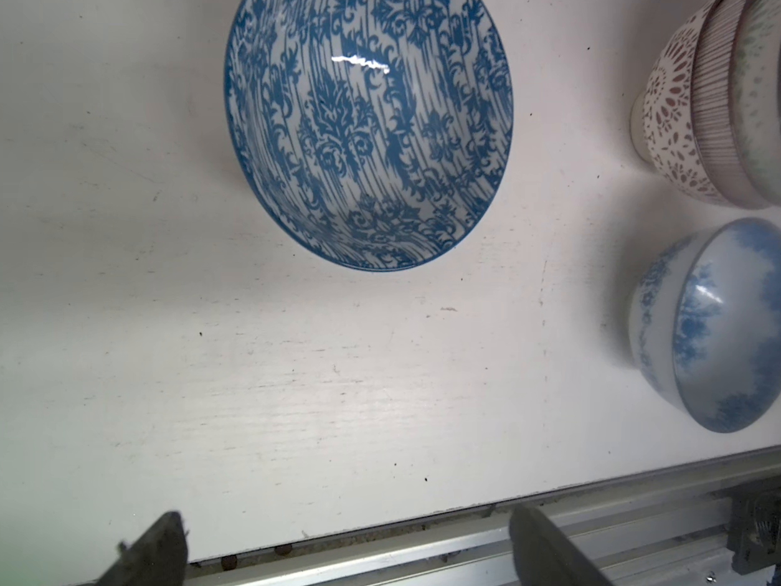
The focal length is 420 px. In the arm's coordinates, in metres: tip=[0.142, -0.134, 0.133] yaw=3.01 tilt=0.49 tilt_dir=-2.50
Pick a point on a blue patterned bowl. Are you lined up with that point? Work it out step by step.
Blue patterned bowl: pixel (368, 77)
Going straight down, the gripper lands at: (267, 367)
Offset right in the picture ~ 0.051 m
Offset up in the picture ~ 0.132 m
Picture right, in the arm's axes = (cos(yaw), sin(yaw)) = (cos(3.01), sin(3.01)) = (-0.991, 0.131)
Picture up, in the arm's axes = (-sin(yaw), cos(yaw)) = (-0.131, -0.991)
Move = offset right * picture right + offset up * picture up = 0.051 * (-0.991, 0.131) + 0.132 * (-0.131, -0.991) = (-0.068, -0.124) m
Target = tip + move = (0.142, -0.134) + (-0.068, -0.124) = (0.074, -0.258) m
Length of the move = sqrt((-0.068)**2 + (-0.124)**2) = 0.141 m
Lined up (within 0.02 m)? 0.141 >= 0.02, so no
